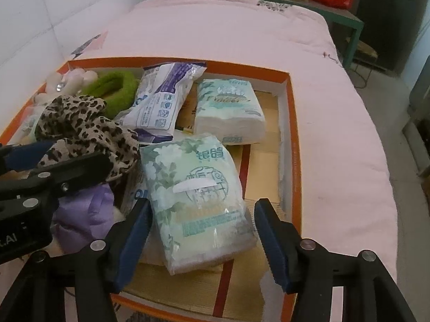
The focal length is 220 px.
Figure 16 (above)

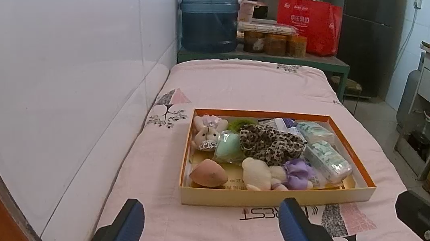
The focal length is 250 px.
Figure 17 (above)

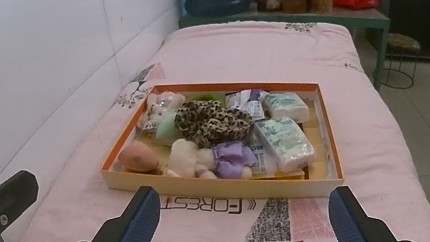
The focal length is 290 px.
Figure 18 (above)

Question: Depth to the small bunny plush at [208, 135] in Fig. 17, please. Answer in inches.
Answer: Roughly 16.4 inches

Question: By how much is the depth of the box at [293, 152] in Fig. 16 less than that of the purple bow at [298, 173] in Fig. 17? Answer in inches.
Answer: 7.0 inches

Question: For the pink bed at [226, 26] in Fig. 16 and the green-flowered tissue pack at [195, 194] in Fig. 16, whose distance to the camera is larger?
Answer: The pink bed

